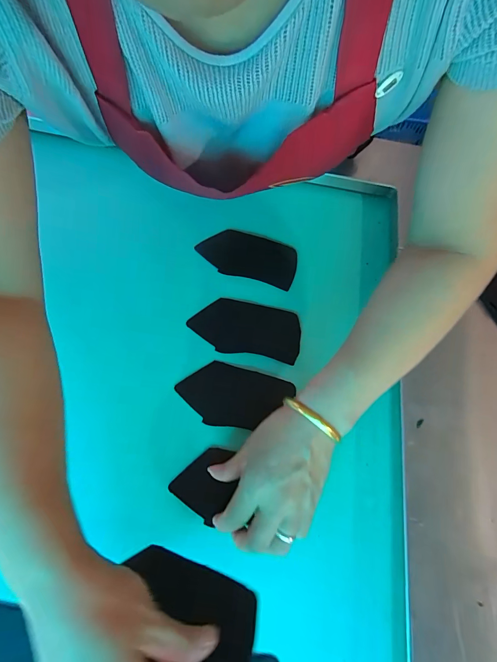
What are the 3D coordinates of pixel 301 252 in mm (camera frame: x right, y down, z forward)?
(72, -108, 453)

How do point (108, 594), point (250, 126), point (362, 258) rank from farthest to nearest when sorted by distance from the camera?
point (362, 258) → point (250, 126) → point (108, 594)

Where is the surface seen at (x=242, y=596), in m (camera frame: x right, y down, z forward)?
(-0.005, 0.210, 0.261)

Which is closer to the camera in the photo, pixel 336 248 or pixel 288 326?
pixel 288 326

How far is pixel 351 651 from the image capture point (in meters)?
0.30

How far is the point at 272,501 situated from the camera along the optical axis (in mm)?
275

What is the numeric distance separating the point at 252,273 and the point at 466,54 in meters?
0.29

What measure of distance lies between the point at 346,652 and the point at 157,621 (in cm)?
19.8

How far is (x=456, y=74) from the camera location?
7.56 inches

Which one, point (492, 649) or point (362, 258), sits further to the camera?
point (362, 258)

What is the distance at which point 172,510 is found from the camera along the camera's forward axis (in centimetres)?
32.4

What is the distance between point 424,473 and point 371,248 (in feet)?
0.95

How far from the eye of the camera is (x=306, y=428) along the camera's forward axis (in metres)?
0.29

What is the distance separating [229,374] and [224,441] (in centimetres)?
7.3

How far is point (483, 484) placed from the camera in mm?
338

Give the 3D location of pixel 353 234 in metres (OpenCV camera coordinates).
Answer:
(0.150, -0.138, 0.472)

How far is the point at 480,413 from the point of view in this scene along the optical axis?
14.16 inches

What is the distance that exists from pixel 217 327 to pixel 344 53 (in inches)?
10.98

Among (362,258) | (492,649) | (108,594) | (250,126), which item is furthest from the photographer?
(362,258)

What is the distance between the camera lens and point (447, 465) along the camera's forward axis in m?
0.34

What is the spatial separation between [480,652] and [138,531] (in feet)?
1.04

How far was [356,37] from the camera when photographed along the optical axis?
7.09 inches

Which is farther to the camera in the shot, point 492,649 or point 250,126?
point 492,649
